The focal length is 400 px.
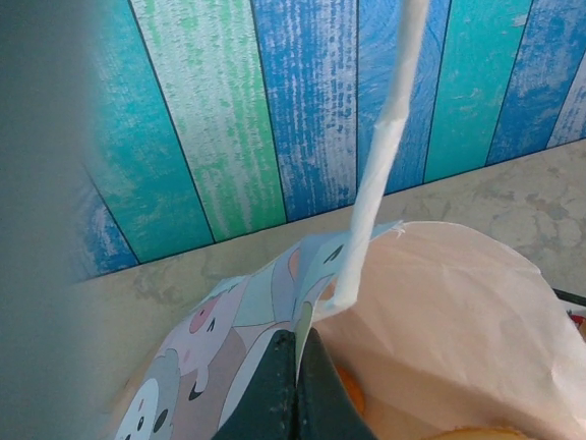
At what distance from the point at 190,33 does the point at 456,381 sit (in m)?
0.320

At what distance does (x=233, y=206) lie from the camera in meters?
0.470

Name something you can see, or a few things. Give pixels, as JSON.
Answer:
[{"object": "thin handle", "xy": [383, 151]}]

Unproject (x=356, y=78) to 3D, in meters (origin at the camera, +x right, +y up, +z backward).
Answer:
(0.065, 0.144, -0.403)

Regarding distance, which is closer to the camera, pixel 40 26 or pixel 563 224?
pixel 40 26

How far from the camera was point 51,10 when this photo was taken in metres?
0.273

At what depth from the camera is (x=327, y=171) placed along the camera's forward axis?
0.474m

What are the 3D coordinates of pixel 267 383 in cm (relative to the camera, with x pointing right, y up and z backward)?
(-0.4, -2.8, -6.8)

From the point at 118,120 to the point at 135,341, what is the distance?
21.8cm

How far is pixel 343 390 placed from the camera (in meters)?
0.066

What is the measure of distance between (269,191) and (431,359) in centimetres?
33.7

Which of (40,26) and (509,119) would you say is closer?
(40,26)

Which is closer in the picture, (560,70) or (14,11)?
(14,11)

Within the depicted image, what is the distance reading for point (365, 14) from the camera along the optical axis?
14.15 inches

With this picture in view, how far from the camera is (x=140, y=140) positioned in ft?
1.259

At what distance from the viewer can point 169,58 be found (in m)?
0.340

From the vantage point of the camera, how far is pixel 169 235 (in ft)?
1.551

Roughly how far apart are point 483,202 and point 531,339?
0.359 meters
